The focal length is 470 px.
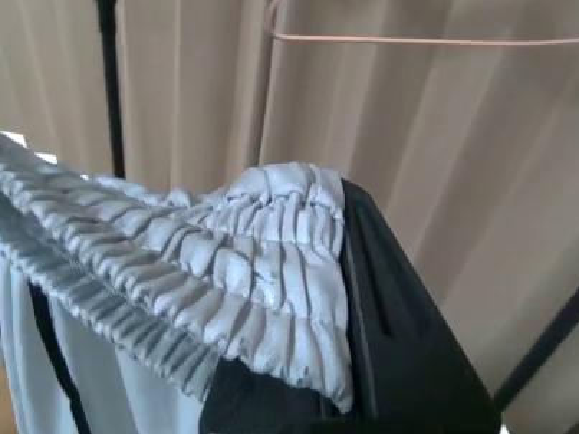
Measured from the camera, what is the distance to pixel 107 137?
1.119 m

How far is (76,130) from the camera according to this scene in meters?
1.159

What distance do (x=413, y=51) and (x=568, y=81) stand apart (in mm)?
214

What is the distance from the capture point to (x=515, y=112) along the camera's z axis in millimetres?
685

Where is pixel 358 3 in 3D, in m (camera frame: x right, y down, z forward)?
(0.103, -0.316, 0.687)

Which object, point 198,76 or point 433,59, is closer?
point 433,59

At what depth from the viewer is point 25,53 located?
1082 millimetres

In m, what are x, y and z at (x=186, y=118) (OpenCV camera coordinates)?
(-0.213, -0.205, 0.968)

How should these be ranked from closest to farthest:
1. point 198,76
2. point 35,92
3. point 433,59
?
point 433,59, point 198,76, point 35,92

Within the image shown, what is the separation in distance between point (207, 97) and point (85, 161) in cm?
49.4

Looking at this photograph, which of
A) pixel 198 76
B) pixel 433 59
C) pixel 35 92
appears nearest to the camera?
pixel 433 59

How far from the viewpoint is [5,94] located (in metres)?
1.211

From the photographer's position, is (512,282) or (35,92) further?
(35,92)

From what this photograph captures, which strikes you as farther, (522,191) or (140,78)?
(140,78)

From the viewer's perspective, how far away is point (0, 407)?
0.942 m

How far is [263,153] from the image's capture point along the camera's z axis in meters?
0.934

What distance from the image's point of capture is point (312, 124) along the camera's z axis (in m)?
0.850

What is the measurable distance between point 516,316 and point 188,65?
79.6cm

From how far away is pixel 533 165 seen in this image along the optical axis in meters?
0.720

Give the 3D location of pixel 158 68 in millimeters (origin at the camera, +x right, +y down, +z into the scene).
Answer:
(-260, -297, 928)

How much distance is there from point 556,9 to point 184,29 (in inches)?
23.26

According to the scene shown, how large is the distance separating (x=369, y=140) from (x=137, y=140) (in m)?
0.555

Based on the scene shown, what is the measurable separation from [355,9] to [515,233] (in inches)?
18.07
